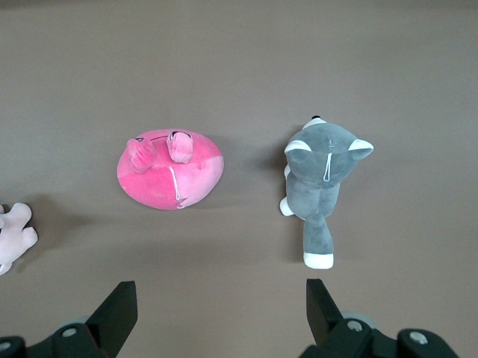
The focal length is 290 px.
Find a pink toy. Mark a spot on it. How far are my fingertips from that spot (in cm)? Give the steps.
Where the fingertips would meet: at (221, 285), depth ≈ 16.4 cm
Pink toy: at (169, 168), depth ≈ 46.4 cm
Ahead = object depth - fingertip depth = 46.4 - 16.4 = 30.0 cm
Right of the fingertips ≈ -10.3 cm
Down from the fingertips ≈ -7.9 cm
Distance = √(ahead² + right² + down²) = √(30.0² + (-10.3)² + (-7.9)²) = 32.7 cm
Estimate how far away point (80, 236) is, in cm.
61.1
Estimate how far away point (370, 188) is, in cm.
61.2
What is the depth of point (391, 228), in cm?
61.4
